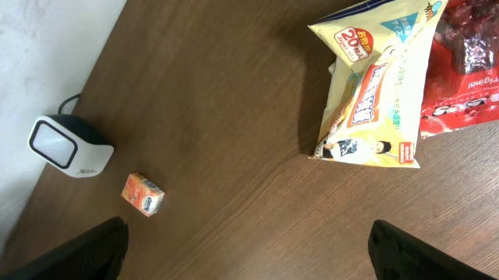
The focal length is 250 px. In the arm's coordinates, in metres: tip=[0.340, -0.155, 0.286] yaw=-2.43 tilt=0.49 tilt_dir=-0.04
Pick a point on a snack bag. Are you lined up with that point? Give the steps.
Snack bag: pixel (376, 34)
Going straight down, the gripper lands at: (318, 148)
Error right in the image ≈ 0.056 m
Error up in the image ≈ 0.120 m
Image right, in the arm's axes = (cos(yaw), sin(yaw)) = (cos(-2.43), sin(-2.43)) = (-0.757, -0.653)
Image up, in the arm's axes = (-sin(yaw), cos(yaw)) = (0.653, -0.757)
Move = error right × image right + error up × image up = 0.056 × (-0.757, -0.653) + 0.120 × (0.653, -0.757) = (0.036, -0.127) m
New position = tip + move = (0.340, -0.155) + (0.036, -0.127) = (0.376, -0.282) m
Distance to move = √(0.036² + (-0.127)²) = 0.132 m
Lined up (within 0.02 m)? 0.132 ≥ 0.02, so no
